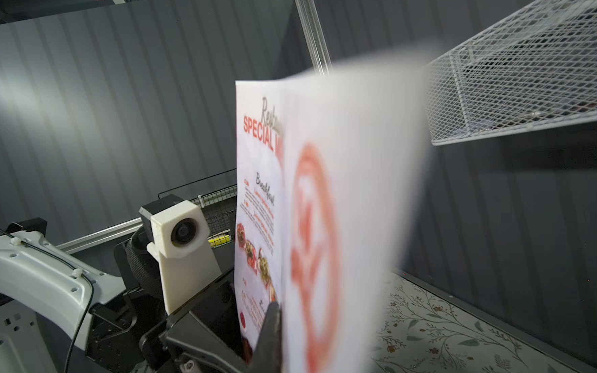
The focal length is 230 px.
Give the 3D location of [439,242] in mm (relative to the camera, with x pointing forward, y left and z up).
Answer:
(572, -336, -126)

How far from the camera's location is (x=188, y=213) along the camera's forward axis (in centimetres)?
16.0

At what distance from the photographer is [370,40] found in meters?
0.56

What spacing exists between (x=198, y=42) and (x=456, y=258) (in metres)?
0.85

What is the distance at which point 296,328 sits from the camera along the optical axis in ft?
0.24

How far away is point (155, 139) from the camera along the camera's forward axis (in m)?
0.61

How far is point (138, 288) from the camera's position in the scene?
0.23 metres

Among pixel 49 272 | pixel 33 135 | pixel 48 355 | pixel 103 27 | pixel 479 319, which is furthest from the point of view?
pixel 103 27

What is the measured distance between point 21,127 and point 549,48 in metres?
0.97

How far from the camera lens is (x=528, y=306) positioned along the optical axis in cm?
43.4

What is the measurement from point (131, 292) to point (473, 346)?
544mm

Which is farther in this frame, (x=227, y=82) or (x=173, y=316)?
(x=227, y=82)

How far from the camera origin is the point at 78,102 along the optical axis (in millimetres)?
557

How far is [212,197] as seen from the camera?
641mm

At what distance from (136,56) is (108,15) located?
116 mm

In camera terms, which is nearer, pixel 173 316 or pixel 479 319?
pixel 173 316

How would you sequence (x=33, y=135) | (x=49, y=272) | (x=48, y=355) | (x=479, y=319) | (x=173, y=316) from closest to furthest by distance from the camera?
(x=173, y=316) → (x=49, y=272) → (x=48, y=355) → (x=479, y=319) → (x=33, y=135)

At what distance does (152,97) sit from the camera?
1.992 feet

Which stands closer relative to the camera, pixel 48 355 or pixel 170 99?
pixel 48 355

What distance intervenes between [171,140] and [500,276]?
2.669 ft

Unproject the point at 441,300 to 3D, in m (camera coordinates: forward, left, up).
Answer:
(0.542, -0.323, -0.241)

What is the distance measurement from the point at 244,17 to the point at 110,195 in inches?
24.03

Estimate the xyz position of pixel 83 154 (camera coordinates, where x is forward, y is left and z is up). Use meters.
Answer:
(0.562, 0.564, 0.079)
